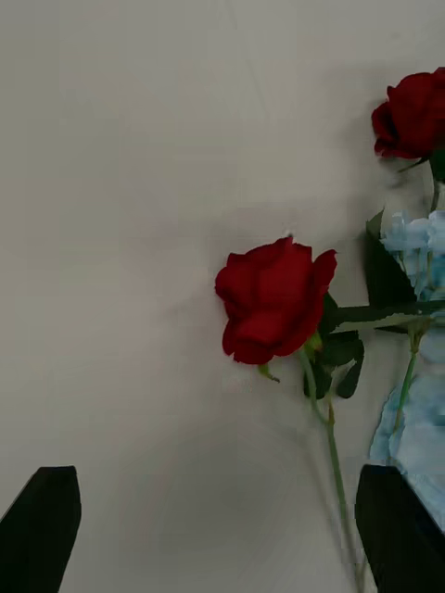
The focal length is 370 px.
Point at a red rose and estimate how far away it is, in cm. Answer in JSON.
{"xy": [277, 299], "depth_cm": 21.3}
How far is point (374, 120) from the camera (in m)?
0.328
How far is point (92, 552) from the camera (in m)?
0.225
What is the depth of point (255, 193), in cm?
28.1
